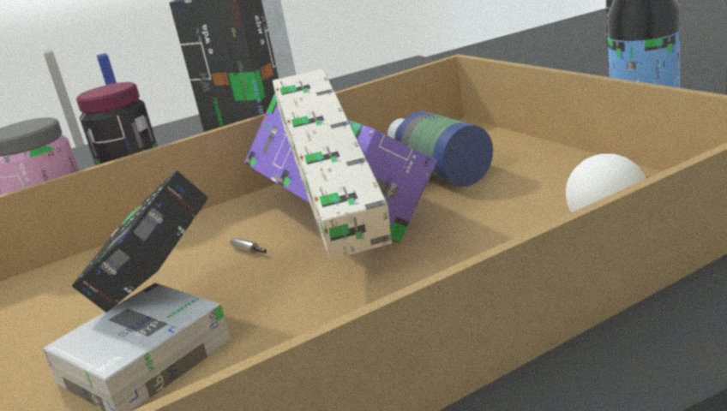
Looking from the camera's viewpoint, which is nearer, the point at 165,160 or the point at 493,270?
the point at 493,270

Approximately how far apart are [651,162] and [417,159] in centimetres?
21.2

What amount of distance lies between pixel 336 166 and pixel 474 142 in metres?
0.171

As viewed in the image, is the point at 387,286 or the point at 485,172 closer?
the point at 387,286

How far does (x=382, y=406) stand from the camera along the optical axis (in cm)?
36.5

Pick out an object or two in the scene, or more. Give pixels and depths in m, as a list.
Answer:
- plug [246, 246]: 0.595 m
- bottle [447, 145]: 0.626 m
- box [137, 347]: 0.436 m

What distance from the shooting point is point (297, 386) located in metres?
0.336

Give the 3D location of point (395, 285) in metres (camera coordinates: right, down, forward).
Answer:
(0.023, 0.056, 0.509)

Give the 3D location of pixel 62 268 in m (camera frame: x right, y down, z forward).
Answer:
(-0.265, 0.055, 0.637)

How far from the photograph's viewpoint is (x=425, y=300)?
0.360 m

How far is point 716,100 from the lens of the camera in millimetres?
540

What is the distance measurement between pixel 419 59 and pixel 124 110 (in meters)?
0.603

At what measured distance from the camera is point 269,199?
70.5 cm

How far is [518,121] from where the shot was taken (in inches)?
29.63

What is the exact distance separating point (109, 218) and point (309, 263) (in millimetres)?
220

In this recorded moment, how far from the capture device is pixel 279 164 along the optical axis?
2.067 ft

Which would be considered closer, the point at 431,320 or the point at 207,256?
the point at 431,320

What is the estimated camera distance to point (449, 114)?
2.708 feet
